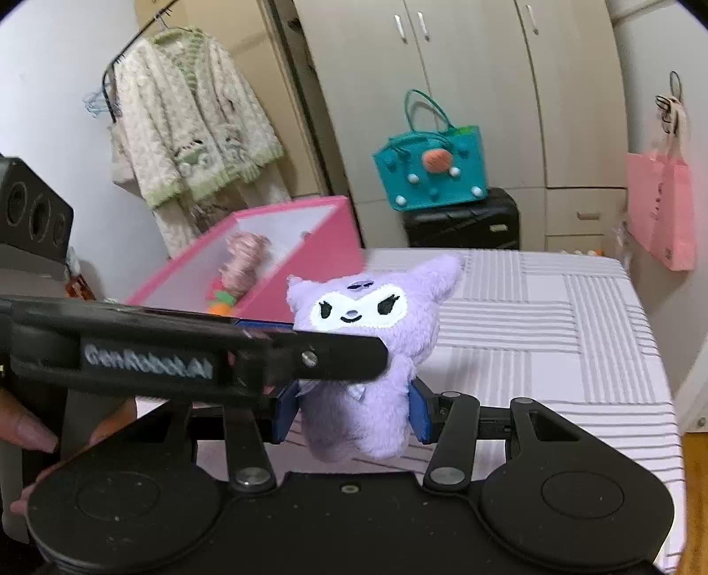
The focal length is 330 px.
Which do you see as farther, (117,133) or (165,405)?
(117,133)

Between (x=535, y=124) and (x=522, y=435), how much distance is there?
1.078 meters

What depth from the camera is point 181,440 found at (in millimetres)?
71

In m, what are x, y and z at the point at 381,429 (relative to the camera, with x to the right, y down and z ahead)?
(0.013, 0.050, 0.129)

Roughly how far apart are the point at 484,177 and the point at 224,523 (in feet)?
3.070

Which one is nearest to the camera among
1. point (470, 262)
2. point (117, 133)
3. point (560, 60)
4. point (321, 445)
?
point (321, 445)

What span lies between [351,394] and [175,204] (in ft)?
3.299

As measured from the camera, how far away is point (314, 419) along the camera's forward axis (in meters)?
0.136

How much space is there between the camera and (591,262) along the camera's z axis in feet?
1.127

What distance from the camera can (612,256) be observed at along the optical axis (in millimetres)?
855

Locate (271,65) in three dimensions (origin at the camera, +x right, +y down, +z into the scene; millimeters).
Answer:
(-290, -891, 955)

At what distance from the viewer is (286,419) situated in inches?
4.59

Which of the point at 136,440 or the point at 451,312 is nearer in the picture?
the point at 136,440

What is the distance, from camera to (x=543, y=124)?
78.3 cm

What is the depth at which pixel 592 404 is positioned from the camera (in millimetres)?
201

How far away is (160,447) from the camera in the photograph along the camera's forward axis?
6.5cm

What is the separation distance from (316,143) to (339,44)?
0.380 m

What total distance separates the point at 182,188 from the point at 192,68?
440mm

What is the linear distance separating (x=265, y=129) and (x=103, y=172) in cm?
79.0

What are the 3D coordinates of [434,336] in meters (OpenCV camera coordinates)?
(0.040, 0.014, 0.153)

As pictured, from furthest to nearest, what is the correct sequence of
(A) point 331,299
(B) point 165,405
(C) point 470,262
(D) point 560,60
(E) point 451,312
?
(D) point 560,60, (C) point 470,262, (E) point 451,312, (A) point 331,299, (B) point 165,405

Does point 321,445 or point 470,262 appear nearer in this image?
point 321,445

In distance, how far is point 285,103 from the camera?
104.9 cm
